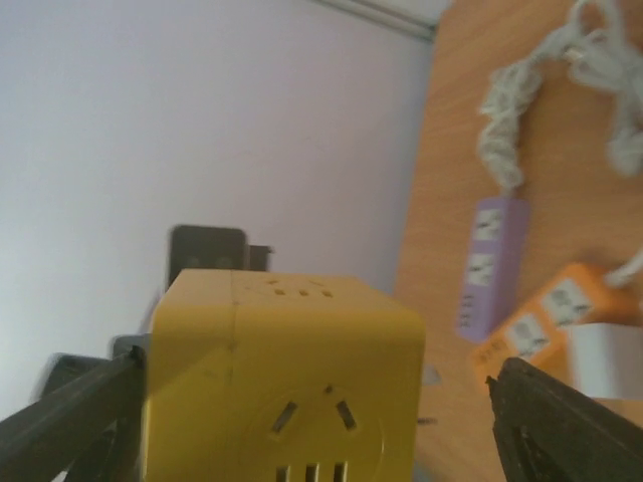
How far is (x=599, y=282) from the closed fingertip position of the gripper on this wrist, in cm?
30.0

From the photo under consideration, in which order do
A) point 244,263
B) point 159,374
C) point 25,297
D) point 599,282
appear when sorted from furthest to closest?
point 25,297 → point 599,282 → point 244,263 → point 159,374

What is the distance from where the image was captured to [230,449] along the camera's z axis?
7.7 cm

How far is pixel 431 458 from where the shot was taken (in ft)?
1.620

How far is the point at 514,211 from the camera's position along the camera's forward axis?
40.9 cm

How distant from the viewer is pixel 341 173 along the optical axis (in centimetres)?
70.2

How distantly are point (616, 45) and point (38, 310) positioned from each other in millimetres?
756

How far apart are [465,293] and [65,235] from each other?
0.566 meters

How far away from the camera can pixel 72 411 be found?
6.6cm

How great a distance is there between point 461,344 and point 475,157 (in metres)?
0.243

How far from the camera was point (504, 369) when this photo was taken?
90 mm

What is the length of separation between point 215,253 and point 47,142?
517 mm

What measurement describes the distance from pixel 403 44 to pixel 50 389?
73.4cm

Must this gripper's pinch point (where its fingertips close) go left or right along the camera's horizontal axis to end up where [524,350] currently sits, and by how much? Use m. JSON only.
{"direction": "right", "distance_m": 0.185}

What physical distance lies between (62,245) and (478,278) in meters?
0.579

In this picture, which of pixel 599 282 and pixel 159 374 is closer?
pixel 159 374

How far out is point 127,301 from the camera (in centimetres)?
61.5

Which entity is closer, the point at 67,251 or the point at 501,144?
the point at 501,144

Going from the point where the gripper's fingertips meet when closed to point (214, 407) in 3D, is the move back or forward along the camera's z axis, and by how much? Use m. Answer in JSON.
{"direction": "back", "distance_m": 0.019}

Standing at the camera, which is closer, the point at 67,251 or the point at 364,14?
the point at 67,251

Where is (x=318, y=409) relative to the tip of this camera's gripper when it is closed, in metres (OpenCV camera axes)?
(-0.001, 0.001, -0.015)

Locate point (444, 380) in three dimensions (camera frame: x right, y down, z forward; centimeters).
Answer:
(16.0, 18.0, 49.8)

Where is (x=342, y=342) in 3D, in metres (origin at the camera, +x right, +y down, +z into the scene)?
(0.005, 0.021, 0.081)

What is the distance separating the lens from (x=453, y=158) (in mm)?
567

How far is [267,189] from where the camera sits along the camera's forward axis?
668mm

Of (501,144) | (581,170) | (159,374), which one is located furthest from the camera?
(501,144)

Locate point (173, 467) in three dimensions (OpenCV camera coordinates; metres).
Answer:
(-0.028, 0.044, 0.076)
